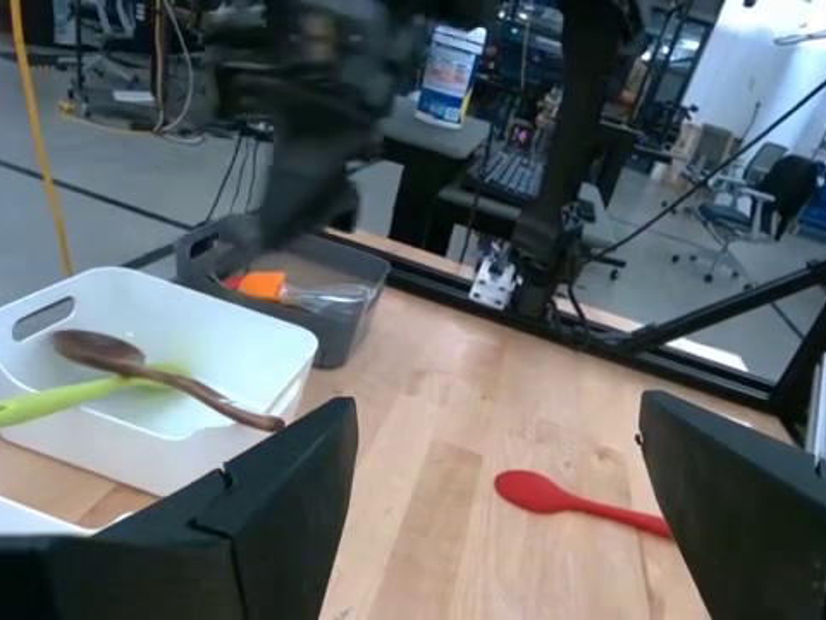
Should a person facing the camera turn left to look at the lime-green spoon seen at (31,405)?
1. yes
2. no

2

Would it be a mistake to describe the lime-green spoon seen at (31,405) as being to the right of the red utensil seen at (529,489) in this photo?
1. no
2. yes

2

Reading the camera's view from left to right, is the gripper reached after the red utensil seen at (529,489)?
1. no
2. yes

1

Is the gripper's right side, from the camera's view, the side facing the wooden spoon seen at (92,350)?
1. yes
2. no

2

